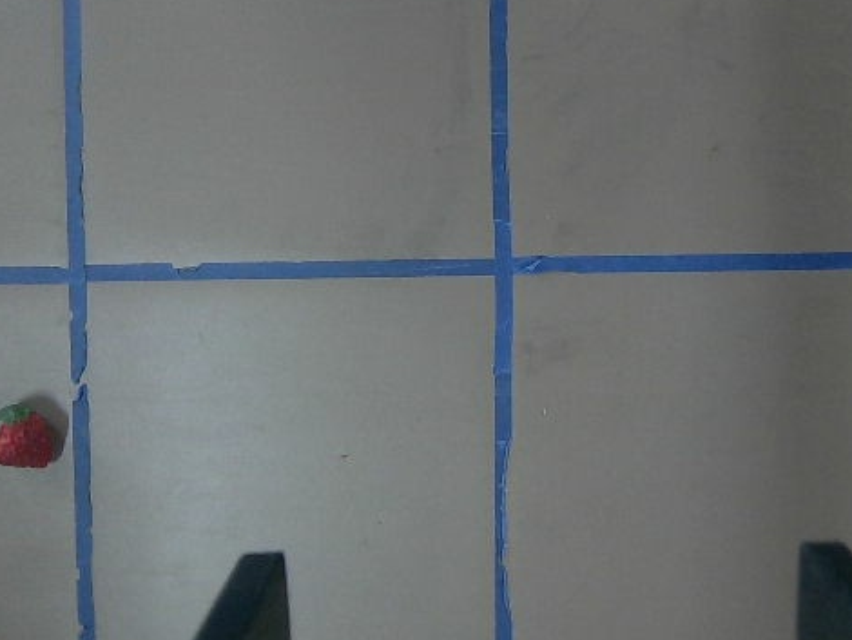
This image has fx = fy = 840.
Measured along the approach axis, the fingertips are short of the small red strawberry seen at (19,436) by 29.4 cm.
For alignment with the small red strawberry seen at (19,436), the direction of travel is left.
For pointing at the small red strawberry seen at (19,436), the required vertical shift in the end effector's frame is down.
